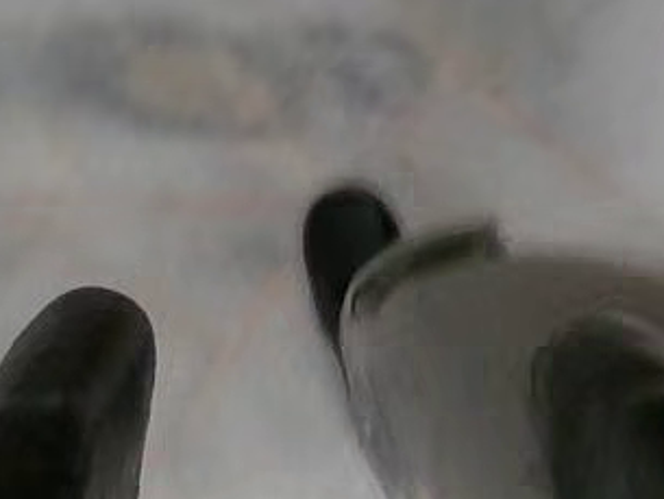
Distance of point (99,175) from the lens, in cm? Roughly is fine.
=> The depth is 62 centimeters.
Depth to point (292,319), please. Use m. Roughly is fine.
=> 0.63 meters or so.
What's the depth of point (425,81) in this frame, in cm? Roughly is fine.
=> 62 centimeters from the camera.
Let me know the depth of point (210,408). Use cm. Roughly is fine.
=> Roughly 63 centimeters from the viewpoint.
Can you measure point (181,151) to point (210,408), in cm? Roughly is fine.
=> It's about 19 centimeters.
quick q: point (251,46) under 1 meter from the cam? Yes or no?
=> yes
